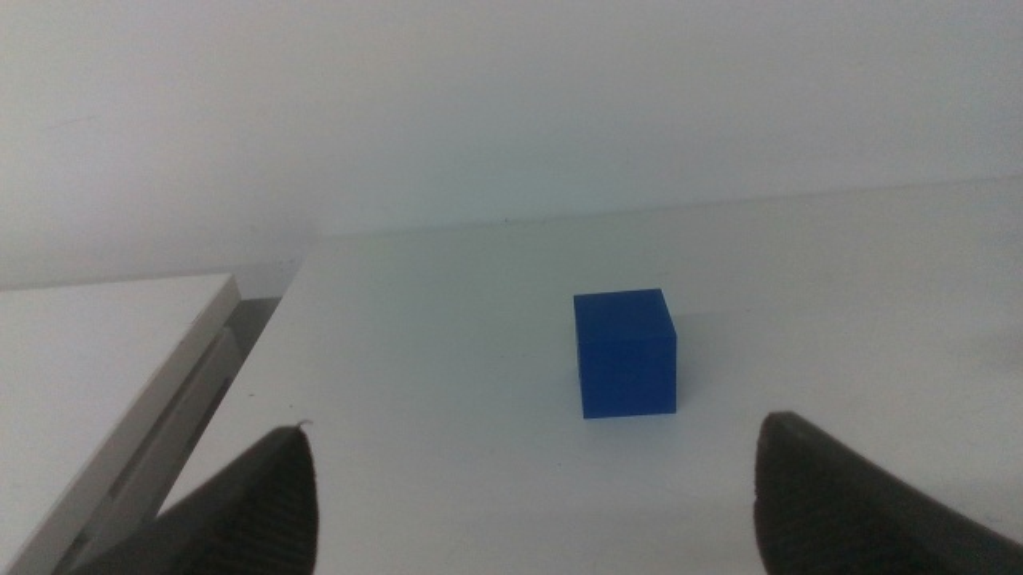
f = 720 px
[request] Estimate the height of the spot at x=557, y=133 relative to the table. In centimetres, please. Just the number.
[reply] 7.5
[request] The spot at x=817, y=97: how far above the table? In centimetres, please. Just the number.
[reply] 8.2
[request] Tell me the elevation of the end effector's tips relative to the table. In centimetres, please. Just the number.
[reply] 18.2
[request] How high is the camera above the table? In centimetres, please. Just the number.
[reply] 26.6
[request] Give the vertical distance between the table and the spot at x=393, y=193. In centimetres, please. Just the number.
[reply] 3.7
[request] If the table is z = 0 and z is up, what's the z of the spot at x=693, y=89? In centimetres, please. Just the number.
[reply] 9.9
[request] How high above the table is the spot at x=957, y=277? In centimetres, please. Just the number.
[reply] 0.0
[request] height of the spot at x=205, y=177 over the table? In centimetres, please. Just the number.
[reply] 6.8
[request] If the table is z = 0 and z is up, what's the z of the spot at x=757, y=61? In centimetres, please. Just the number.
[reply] 11.5
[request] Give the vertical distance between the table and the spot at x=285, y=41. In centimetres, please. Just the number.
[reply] 17.0
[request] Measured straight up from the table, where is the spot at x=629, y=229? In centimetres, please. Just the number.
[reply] 0.0
